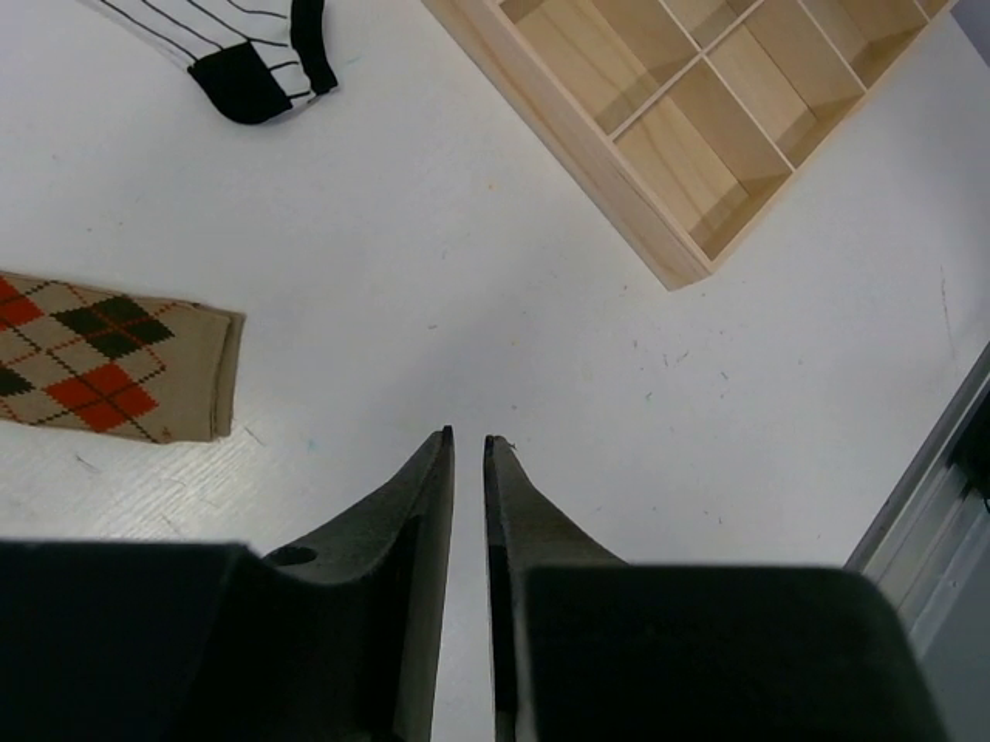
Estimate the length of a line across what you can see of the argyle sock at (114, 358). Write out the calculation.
True span ≈ 7.4 cm
Edges: (104, 432), (123, 296)
Span in the image = √((123 - 104)² + (432 - 296)²) = 137 px
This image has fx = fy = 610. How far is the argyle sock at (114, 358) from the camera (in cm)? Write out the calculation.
Depth = focal length × true span / span in the image = 610 × 7.4 / 137 = 32.9 cm
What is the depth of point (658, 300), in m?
0.446
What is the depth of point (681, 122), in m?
0.463
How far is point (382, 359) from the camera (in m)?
0.379
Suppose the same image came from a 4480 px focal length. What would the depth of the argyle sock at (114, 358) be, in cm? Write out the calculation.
Depth = focal length × true span / span in the image = 4480 × 7.4 / 137 = 242.0 cm
